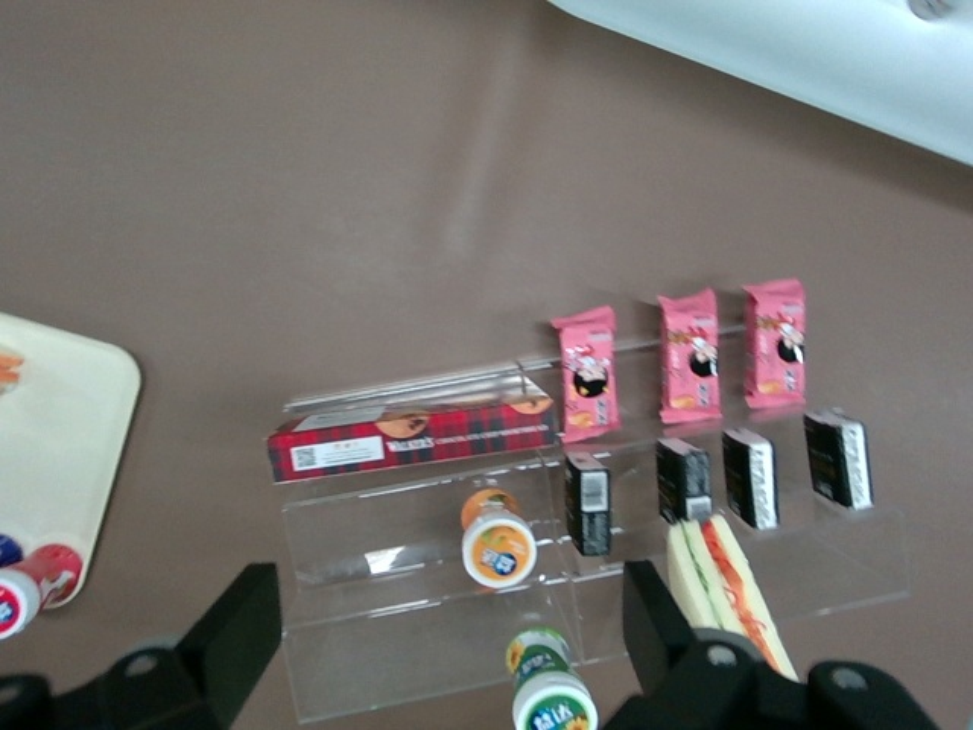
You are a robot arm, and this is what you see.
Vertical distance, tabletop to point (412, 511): 2.6 cm
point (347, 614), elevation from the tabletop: 13.1 cm
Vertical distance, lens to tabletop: 59.9 cm
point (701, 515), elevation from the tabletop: 14.7 cm
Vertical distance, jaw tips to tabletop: 44.8 cm
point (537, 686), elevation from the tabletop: 22.4 cm
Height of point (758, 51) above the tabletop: 4.7 cm
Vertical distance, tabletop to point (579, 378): 6.8 cm
